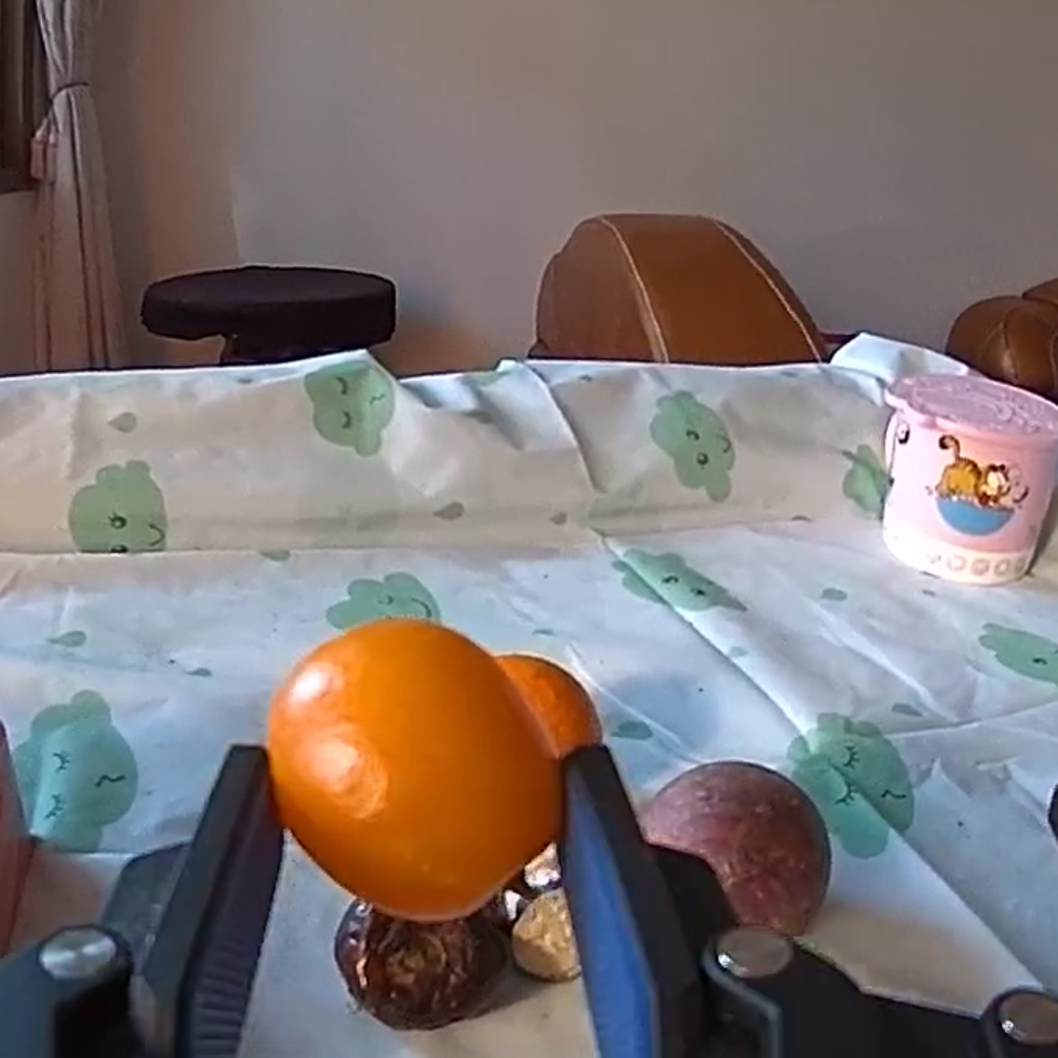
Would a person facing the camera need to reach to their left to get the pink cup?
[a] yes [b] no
[a] yes
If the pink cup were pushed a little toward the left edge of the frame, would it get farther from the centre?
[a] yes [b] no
[b] no
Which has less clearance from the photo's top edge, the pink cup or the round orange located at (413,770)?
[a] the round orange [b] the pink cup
[b] the pink cup
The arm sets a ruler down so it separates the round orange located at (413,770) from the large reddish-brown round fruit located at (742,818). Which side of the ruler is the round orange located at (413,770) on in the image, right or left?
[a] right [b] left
[b] left
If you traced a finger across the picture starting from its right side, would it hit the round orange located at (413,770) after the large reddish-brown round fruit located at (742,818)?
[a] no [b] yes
[b] yes
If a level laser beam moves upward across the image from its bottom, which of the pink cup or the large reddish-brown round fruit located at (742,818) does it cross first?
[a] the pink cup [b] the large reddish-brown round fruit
[b] the large reddish-brown round fruit
